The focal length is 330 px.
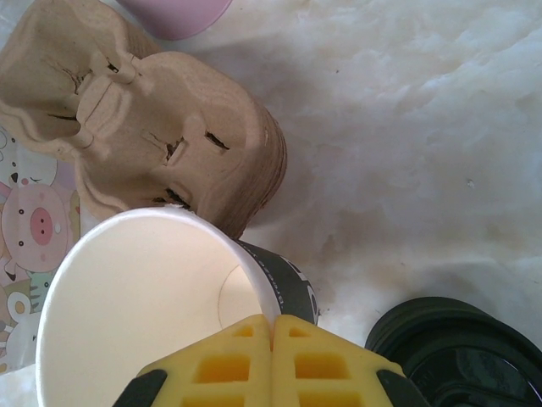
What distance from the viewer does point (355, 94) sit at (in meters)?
0.232

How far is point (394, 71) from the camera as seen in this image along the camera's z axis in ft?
0.741

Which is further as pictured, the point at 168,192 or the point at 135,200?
the point at 168,192

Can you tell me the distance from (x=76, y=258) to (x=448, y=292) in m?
0.197

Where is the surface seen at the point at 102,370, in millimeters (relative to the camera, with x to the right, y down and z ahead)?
(-64, 62, 126)

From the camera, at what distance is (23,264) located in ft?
0.795

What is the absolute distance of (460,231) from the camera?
202 mm

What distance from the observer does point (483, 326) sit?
0.156 metres

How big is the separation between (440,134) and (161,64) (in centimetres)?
17.6

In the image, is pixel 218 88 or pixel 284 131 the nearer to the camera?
pixel 218 88

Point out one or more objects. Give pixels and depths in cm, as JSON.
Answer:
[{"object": "paper cup", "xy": [144, 296], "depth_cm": 14.4}]

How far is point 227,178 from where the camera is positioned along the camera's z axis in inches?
6.41

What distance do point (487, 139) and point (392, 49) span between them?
8.7 centimetres

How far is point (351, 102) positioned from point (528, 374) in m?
0.180

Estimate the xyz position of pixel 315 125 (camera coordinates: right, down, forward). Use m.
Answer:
(0.032, -0.059, 0.238)

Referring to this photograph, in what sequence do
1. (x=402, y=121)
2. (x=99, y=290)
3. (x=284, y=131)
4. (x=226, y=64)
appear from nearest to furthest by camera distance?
(x=99, y=290), (x=402, y=121), (x=284, y=131), (x=226, y=64)

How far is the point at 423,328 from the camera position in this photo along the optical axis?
0.161m

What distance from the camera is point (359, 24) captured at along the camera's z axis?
0.237m
